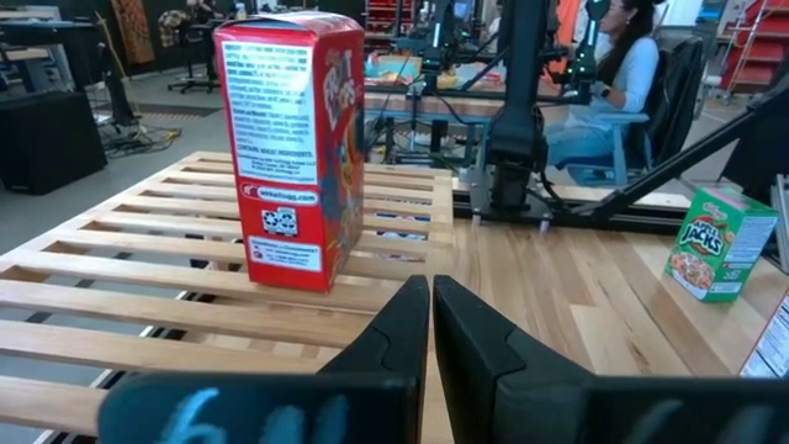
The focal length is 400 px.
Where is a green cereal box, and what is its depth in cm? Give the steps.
Pixel: (730, 222)
Edges: (695, 296), (742, 195)
Size in the image = √((742 − 695)² + (296 − 195)²) = 111 px
Actual size ≈ 13.0 cm
Depth = focal length × actual size / size in the image = 400 × 13.0 / 111 = 46.8 cm
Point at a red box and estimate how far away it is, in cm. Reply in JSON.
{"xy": [289, 54], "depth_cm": 14.2}
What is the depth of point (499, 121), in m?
0.583
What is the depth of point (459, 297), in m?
0.088
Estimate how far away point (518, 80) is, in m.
0.541
